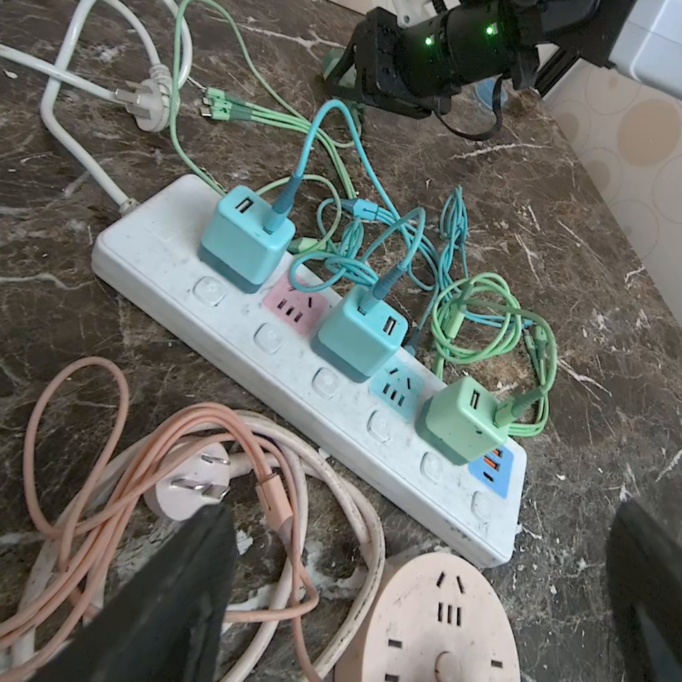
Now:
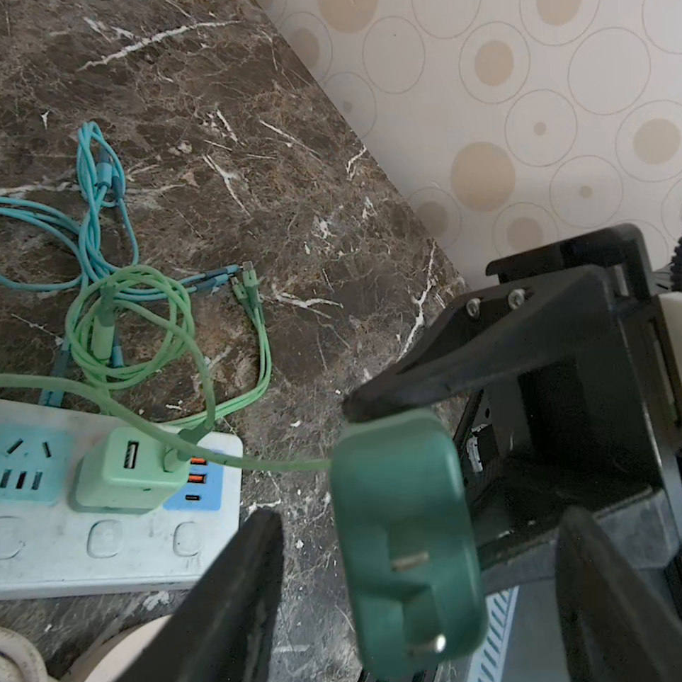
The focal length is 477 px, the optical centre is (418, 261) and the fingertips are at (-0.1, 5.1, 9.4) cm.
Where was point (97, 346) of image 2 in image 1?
[448, 327]
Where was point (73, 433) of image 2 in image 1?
[424, 380]
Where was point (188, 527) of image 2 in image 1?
[483, 497]
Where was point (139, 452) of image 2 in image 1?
[480, 400]
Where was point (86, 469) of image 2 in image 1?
[436, 404]
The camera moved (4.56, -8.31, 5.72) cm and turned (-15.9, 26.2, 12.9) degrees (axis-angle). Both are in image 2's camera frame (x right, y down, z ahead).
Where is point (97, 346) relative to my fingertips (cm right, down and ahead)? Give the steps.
Match in image 1: (448, 327)
Lens distortion: small
Corrected for the turn = (448, 327) rotated by (15.9, -26.2, -12.9) degrees = (220, 210)
Shift in y = 210 - 346 = -136 px
Pixels from centre = 210 - 261 = -51 px
Depth = (focal length × move down - pixels from centre × move ahead) / shift = (477 × (-8.31) - (-51) × 5.72) / (-136) = (-3963.87 - (-291.72)) / (-136) = -3672.15 / (-136) = 27.0 cm
Right of the camera ≈ -18.2 cm
Down from the camera ≈ 4.5 cm
Offset = (right, down, depth) - fingertips = (-18.2, 4.5, 27.0) - (-0.1, 5.1, 9.4) = (-18.1, -0.6, 17.6) cm
Between the fingers? no
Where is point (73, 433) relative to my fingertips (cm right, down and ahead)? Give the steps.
Match in image 1: (424, 380)
Lens distortion: small
Corrected for the turn = (424, 380) rotated by (15.9, -26.2, -12.9) degrees = (209, 270)
Shift in y = 270 - 433 = -163 px
Pixels from centre = 270 - 261 = 9 px
Depth = (focal length × move down - pixels from centre × move ahead) / shift = (477 × (-8.31) - 9 × 5.72) / (-163) = (-3963.87 - 51.48) / (-163) = -4015.35 / (-163) = 24.6 cm
Right of the camera ≈ -17.8 cm
Down from the camera ≈ 8.3 cm
Offset = (right, down, depth) - fingertips = (-17.8, 8.3, 24.6) - (-0.1, 5.1, 9.4) = (-17.7, 3.2, 15.2) cm
Between the fingers? no
